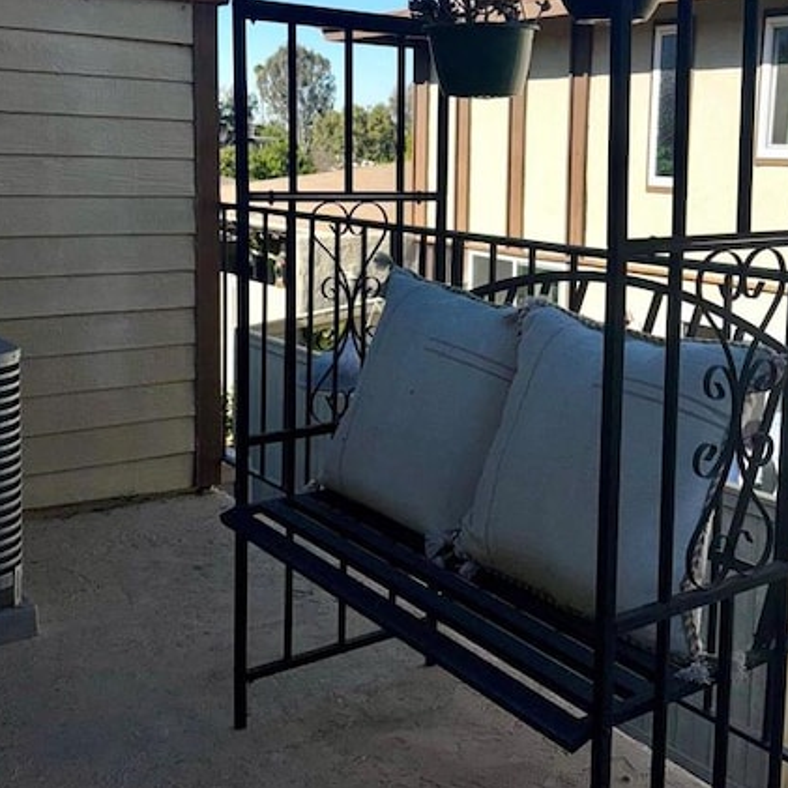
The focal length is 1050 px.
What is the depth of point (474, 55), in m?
1.808
